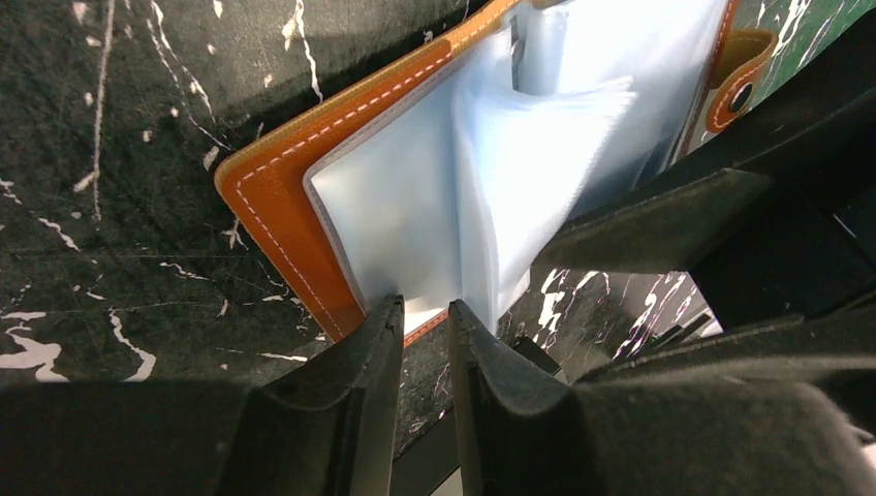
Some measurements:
Operator: Robot, how far are your fingertips from the wallet?
Robot: 48 millimetres
